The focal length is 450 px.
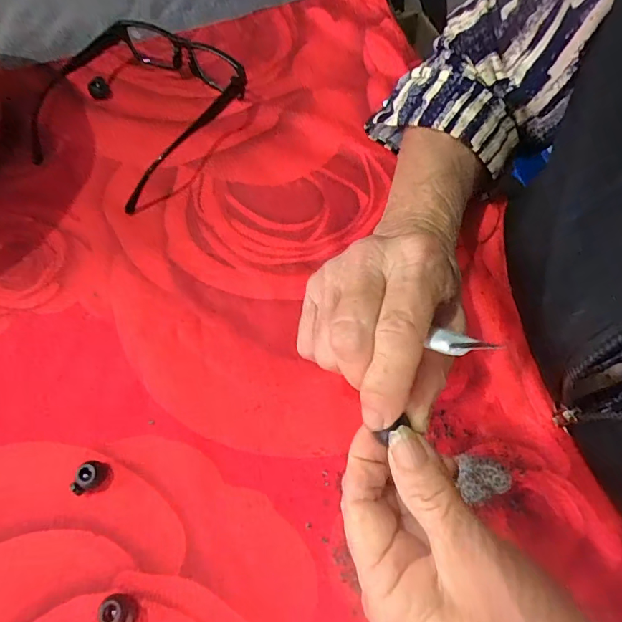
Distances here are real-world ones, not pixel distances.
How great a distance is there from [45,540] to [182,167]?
263mm

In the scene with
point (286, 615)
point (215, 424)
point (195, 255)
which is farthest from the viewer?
point (195, 255)

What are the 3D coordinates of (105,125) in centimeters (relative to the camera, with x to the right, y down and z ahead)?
(-16.8, -15.2, 36.8)

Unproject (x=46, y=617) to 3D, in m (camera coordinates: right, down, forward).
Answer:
(-0.139, 0.161, 0.236)

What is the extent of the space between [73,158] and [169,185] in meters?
0.09

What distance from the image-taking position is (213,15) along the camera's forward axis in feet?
1.44

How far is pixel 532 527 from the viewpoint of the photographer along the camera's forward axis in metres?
0.25

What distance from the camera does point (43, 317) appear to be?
30.5cm

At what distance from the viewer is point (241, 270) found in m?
0.32

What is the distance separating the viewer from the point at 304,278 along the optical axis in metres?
0.31

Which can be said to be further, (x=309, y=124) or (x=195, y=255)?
(x=309, y=124)

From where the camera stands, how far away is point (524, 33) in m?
0.26

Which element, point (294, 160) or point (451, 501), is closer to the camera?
point (451, 501)

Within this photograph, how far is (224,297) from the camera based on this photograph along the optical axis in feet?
1.00

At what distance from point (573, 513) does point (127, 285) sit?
30.5 cm

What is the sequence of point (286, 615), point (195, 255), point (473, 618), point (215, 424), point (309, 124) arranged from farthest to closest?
1. point (309, 124)
2. point (195, 255)
3. point (215, 424)
4. point (286, 615)
5. point (473, 618)

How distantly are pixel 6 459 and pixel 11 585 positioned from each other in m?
0.07

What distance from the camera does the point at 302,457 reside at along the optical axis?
26.0cm

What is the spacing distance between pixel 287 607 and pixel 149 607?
0.07m

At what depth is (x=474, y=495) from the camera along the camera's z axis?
0.657 ft

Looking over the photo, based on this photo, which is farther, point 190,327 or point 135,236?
point 135,236

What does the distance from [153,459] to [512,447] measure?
0.681 ft

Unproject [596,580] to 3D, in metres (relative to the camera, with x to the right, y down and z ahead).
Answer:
(0.149, 0.140, 0.234)
